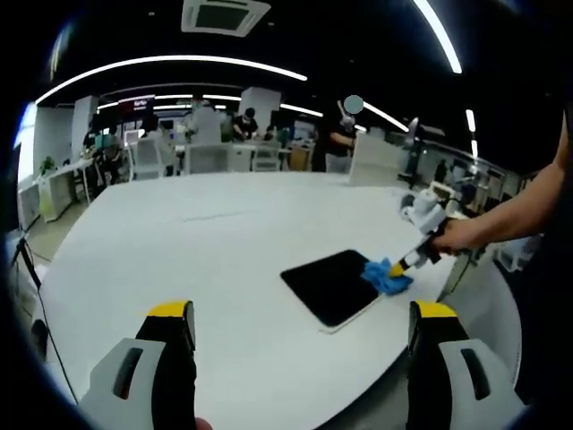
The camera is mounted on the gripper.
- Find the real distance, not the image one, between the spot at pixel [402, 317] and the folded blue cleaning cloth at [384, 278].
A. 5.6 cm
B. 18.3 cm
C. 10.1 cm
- C
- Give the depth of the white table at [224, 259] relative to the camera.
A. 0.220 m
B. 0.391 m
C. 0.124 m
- B
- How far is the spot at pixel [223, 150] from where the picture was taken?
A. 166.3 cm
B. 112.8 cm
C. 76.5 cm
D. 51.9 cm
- A
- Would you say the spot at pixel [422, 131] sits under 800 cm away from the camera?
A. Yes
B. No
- A
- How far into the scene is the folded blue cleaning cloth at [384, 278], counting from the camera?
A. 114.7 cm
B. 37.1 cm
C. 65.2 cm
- B
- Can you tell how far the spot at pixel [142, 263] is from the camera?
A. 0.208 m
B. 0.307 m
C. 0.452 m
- B
